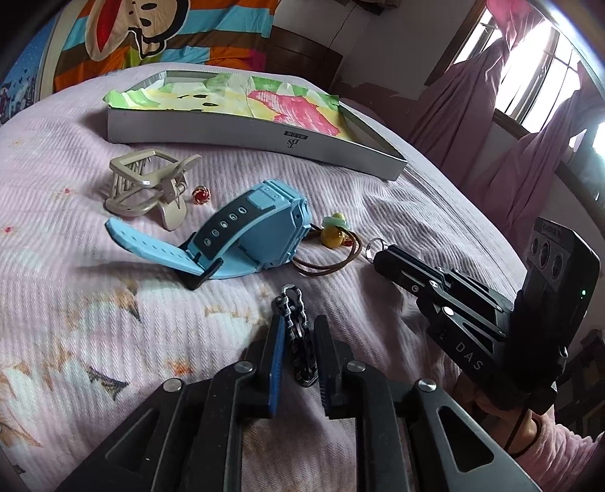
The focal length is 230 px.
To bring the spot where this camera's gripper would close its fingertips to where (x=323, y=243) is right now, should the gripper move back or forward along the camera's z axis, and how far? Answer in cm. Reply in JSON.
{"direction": "forward", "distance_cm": 5.0}

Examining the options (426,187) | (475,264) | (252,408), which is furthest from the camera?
(426,187)

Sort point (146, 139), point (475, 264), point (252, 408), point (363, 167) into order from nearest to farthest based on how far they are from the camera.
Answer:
1. point (252, 408)
2. point (146, 139)
3. point (475, 264)
4. point (363, 167)

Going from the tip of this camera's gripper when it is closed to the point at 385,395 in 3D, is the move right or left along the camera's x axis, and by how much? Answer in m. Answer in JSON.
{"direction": "right", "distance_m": 0.027}

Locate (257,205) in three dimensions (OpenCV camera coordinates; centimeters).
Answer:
(-2.1, -2.9, 11.3)

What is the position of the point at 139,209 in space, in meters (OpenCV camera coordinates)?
(-0.089, -0.031, 0.106)

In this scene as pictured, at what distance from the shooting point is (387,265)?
0.158 meters

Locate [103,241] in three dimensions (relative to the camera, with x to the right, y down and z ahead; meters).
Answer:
(-0.088, -0.010, 0.078)

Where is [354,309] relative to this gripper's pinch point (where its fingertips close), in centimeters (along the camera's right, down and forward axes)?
(3.4, -0.7, 0.7)

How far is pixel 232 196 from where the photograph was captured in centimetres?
17.0

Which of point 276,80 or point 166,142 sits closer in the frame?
point 166,142

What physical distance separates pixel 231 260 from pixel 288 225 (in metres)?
0.038

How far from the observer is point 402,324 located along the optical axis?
0.149m

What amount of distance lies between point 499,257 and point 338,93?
1.785 metres

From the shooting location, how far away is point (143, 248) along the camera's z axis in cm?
7.3

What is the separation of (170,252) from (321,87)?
1.954m

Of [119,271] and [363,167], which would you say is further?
[363,167]

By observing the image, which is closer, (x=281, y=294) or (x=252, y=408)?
(x=252, y=408)

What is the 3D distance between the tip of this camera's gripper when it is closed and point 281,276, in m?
0.031

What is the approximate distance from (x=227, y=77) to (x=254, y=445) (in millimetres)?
458

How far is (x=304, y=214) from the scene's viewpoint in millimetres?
126

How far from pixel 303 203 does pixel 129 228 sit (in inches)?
3.47

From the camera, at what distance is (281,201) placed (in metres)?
0.117

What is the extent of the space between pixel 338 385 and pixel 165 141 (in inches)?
8.58

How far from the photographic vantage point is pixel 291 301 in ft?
0.413

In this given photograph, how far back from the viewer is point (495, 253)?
0.239 metres

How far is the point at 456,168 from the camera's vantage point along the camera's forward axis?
0.775 m
